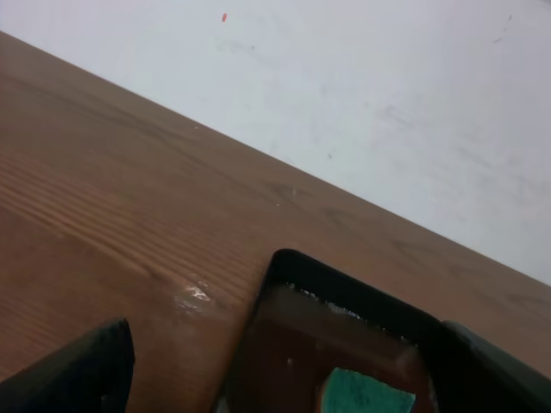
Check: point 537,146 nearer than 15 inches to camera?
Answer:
No
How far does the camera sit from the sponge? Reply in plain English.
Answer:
The sponge has a depth from the camera of 10.4 inches.
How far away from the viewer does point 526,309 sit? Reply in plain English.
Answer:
The photo places point 526,309 at a depth of 20.9 inches.
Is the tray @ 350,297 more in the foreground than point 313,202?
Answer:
Yes
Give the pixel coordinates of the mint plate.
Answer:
I can't tell, because I don't see any mint plate.
